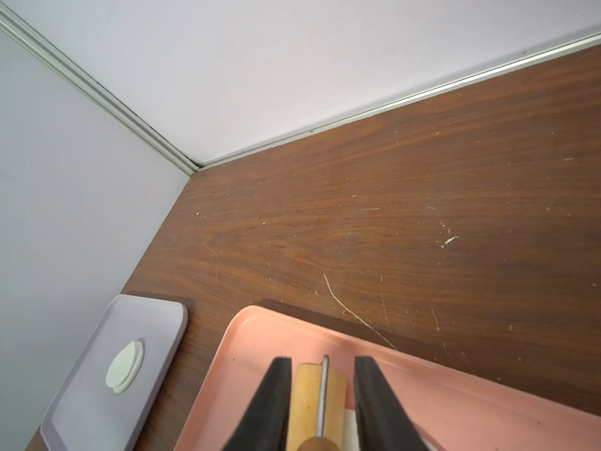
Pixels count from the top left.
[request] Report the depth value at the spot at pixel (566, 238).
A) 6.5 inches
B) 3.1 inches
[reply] A
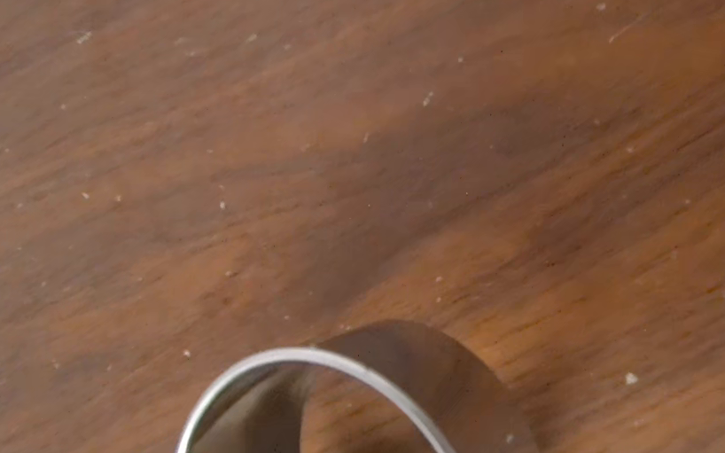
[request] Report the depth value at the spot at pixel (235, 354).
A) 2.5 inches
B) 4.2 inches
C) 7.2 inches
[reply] C
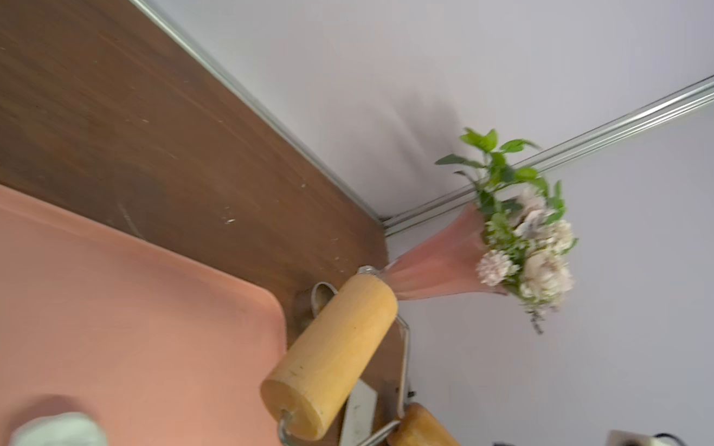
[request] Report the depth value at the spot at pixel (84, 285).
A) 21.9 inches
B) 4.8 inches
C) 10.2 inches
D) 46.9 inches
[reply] C
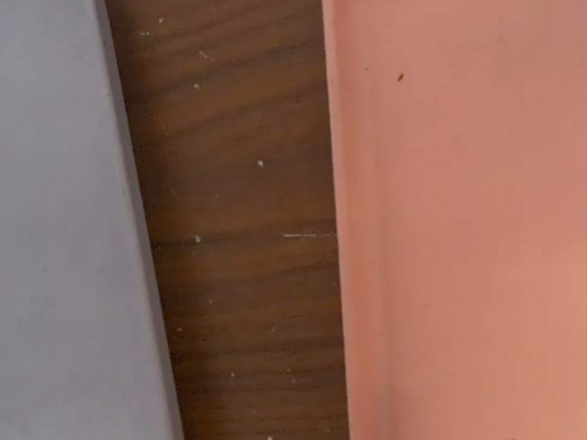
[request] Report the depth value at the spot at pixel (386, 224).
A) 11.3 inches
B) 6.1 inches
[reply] B
